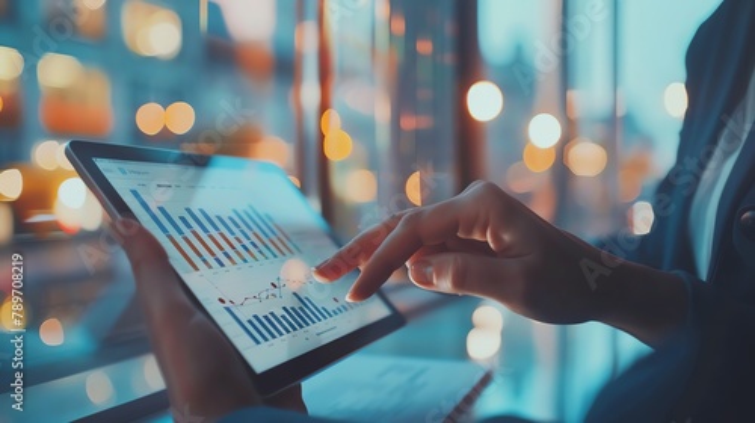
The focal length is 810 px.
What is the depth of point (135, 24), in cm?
60.0
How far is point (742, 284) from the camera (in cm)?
47.7
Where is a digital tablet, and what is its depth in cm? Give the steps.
Pixel: (240, 253)
Endpoints: (71, 141), (355, 349)
Apparent size = √((355 − 71)² + (349 − 141)²) = 352 px
Actual size ≈ 22.0 cm
Depth = focal length × actual size / apparent size = 810 × 22.0 / 352 = 50.6 cm
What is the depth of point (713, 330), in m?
0.44
